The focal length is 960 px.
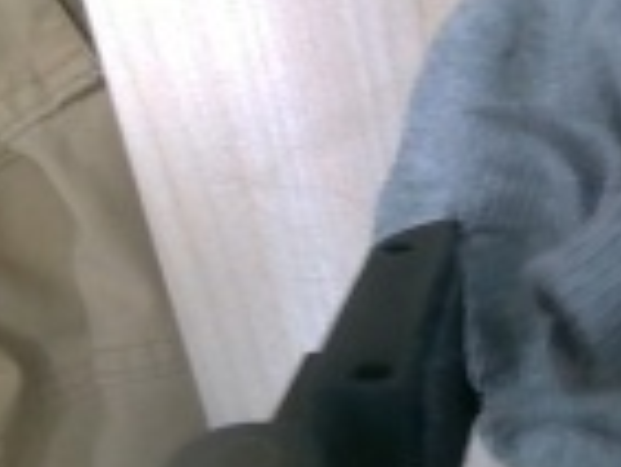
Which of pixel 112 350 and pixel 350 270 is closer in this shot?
pixel 350 270

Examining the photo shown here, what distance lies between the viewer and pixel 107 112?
0.885 feet

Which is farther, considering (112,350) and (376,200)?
(112,350)

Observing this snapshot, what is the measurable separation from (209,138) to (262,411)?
5.3cm

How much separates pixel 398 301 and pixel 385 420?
0.017m

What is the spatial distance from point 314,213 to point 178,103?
0.034m

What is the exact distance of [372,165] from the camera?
0.570 feet

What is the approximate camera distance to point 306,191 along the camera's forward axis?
18.0 centimetres

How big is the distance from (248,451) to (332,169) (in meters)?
0.108

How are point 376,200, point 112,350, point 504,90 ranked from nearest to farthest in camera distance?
1. point 504,90
2. point 376,200
3. point 112,350

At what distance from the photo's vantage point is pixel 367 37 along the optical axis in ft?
0.562

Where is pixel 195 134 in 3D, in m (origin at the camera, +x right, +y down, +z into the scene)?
(-0.020, -0.018, 0.189)

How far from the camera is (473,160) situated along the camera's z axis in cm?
13.2

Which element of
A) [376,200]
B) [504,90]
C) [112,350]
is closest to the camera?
[504,90]

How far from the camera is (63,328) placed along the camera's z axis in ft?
1.026

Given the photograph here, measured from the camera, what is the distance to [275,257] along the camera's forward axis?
0.185m

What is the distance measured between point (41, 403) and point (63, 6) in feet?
0.384

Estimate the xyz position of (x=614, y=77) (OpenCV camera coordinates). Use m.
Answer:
(0.042, -0.022, 0.129)

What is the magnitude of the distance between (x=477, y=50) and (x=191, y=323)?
3.27 inches

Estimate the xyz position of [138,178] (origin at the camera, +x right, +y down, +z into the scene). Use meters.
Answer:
(-0.031, -0.010, 0.195)

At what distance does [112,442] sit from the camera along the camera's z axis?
10.73 inches

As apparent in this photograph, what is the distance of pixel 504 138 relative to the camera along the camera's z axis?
0.131 metres
